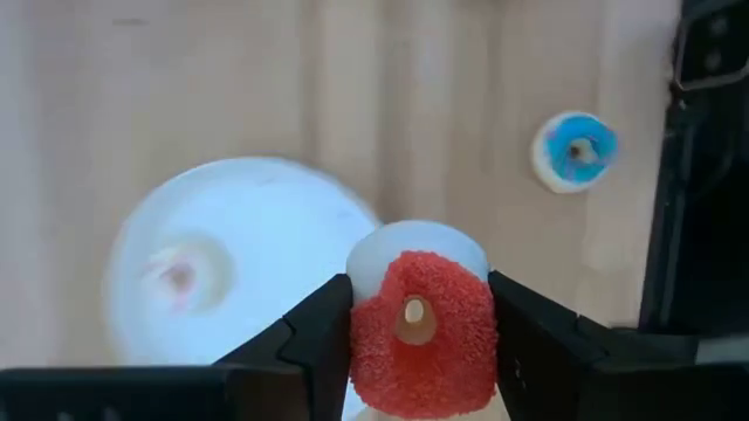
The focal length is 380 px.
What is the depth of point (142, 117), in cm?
25.1
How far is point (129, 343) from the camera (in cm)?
25.4
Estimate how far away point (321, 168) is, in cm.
25.3
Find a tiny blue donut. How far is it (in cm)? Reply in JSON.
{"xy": [576, 144], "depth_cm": 23.0}
